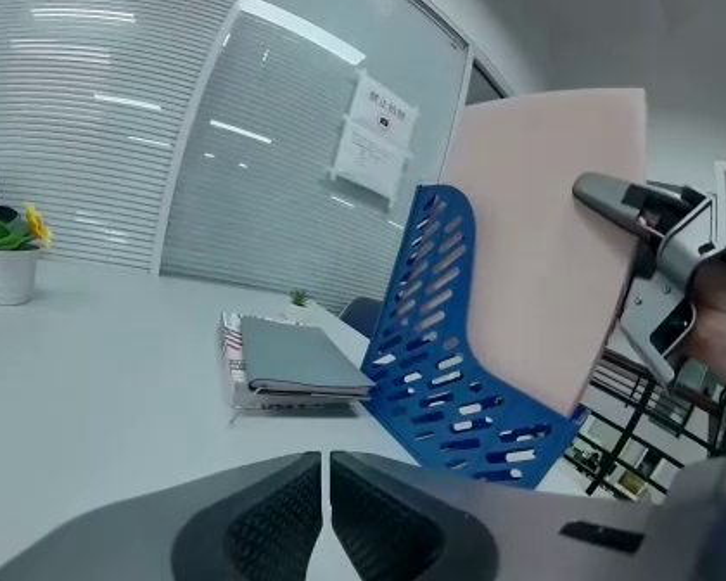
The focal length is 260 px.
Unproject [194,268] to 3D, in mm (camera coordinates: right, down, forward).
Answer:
(-544, -85, 749)

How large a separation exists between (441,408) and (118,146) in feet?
3.286

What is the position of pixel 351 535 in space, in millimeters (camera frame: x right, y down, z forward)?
(-1, 91, 73)

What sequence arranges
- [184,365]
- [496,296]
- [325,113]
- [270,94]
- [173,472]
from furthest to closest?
1. [325,113]
2. [270,94]
3. [184,365]
4. [496,296]
5. [173,472]

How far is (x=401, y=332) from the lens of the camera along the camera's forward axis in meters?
0.307

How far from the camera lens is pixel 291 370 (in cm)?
25.8

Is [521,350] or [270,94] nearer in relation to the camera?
[521,350]

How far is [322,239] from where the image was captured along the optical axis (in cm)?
99.0

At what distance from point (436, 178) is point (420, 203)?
106.1 cm

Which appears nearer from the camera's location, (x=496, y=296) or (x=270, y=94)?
(x=496, y=296)

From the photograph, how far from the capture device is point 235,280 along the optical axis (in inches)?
32.99

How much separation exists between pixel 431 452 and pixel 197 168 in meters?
0.926

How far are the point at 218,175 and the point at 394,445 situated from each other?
878mm

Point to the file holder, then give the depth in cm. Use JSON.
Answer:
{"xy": [455, 355], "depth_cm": 24.7}

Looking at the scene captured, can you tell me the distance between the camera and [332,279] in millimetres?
1053

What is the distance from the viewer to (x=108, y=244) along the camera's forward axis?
570 millimetres

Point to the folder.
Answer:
(548, 237)

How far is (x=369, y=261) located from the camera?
113.5 cm

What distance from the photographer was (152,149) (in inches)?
23.45
